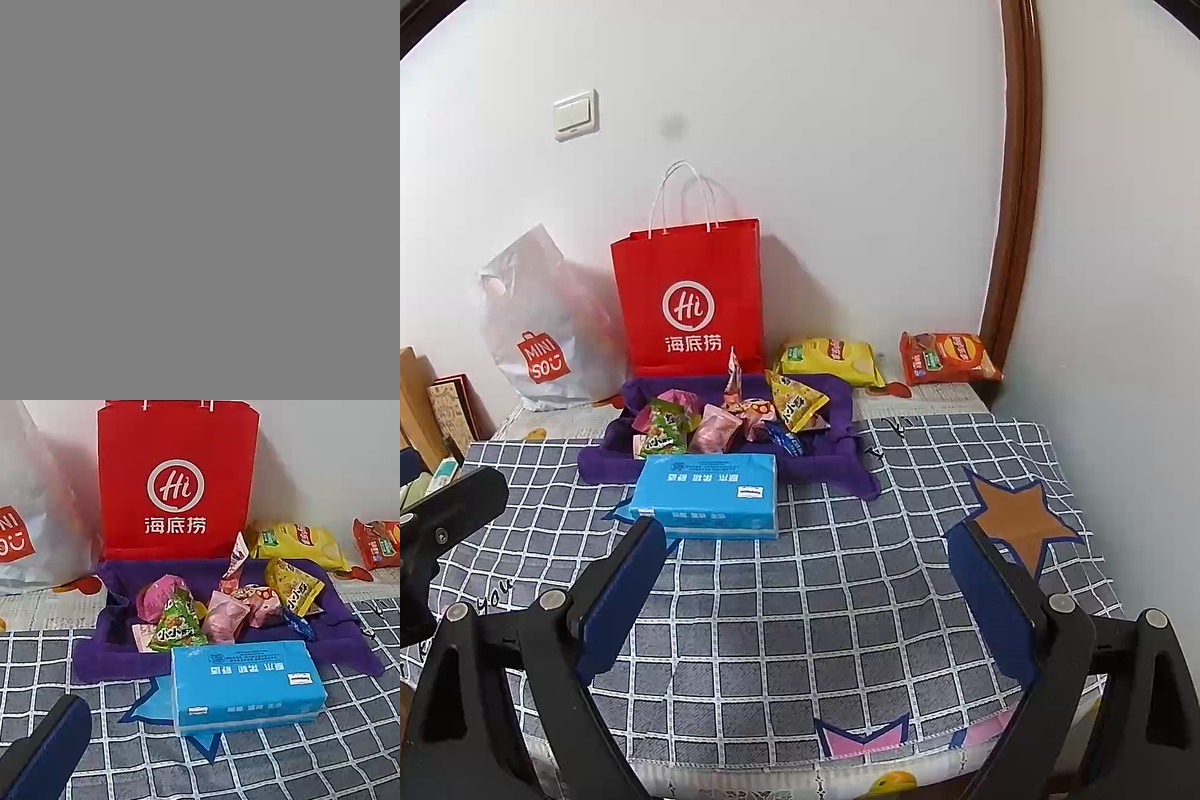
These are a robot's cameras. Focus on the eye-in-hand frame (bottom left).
Operator: The blue tissue pack at [246, 687] width? Tell me briefly.
Robot: About 0.093m, judging by the image.
Operator: Seen from the camera, which is farther off, the blue tissue pack at [246, 687] or the red paper bag at [177, 478]? Answer in a sentence.
Robot: It would be the red paper bag.
Operator: nearer the camera? the yellow chip bag at [298, 543] or the purple cloth tray at [124, 656]
Answer in a sentence.
Robot: That's the purple cloth tray.
Operator: What's the straight distance from the blue tissue pack at [246, 687] over to the purple cloth tray at [124, 656]? Tell me briefly.
Robot: About 0.144m apart.
Operator: Judging from the image, how far is the red chip bag at [396, 543] from the yellow chip bag at [298, 543]? Tell me briefly.
Robot: 0.224m
Operator: how long is the blue tissue pack at [246, 687]
Answer in a sentence.
Robot: It's about 0.155m long.
